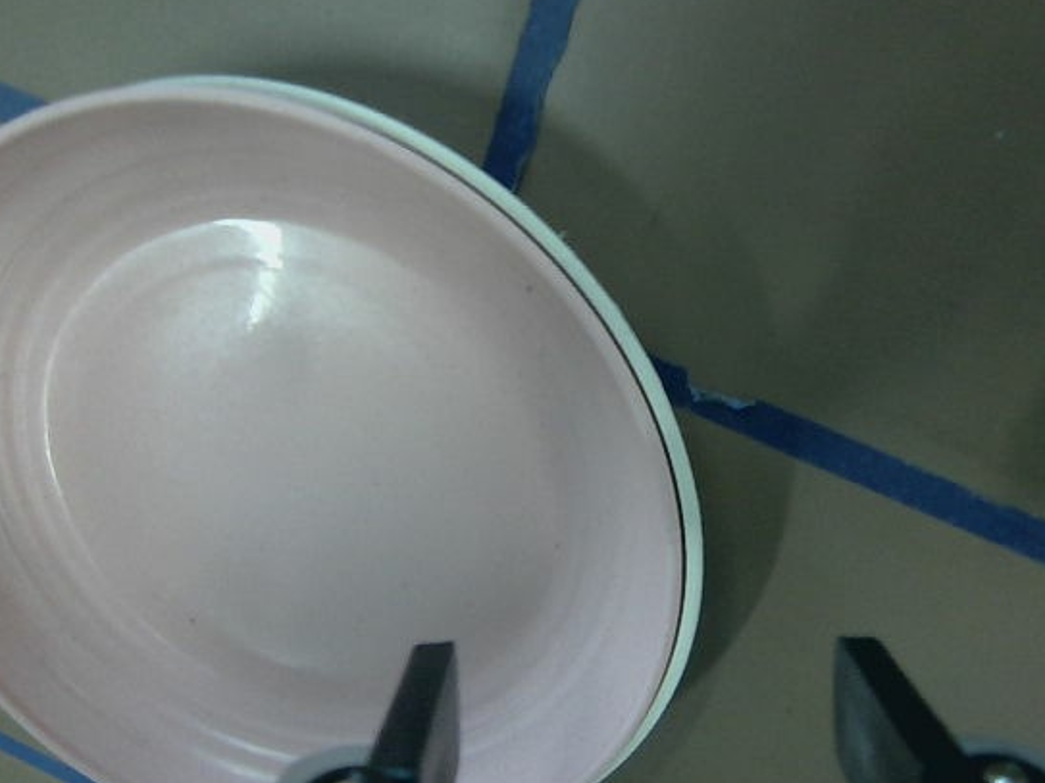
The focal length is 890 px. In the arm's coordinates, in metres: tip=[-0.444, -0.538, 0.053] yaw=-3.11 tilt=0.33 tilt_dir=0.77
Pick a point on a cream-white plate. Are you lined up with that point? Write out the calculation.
Cream-white plate: at (305, 412)
Going straight down, the gripper lands at: (675, 563)
Gap right in the image ≈ -0.099 m
Gap up in the image ≈ 0.021 m
Image right, in the arm's axes = (cos(yaw), sin(yaw)) = (cos(-3.11), sin(-3.11)) = (-1.000, -0.032)
Image up, in the arm's axes = (-sin(yaw), cos(yaw)) = (0.032, -1.000)
Move = gap right · image right + gap up · image up = -0.099 · (-1.000, -0.032) + 0.021 · (0.032, -1.000) = (0.100, -0.018) m
Target = tip + move = (-0.444, -0.538) + (0.100, -0.018) = (-0.344, -0.556) m
Length of the move = √(0.100² + (-0.018)²) = 0.102 m
Lined up (within 0.02 m)? 0.102 ≥ 0.02, so no
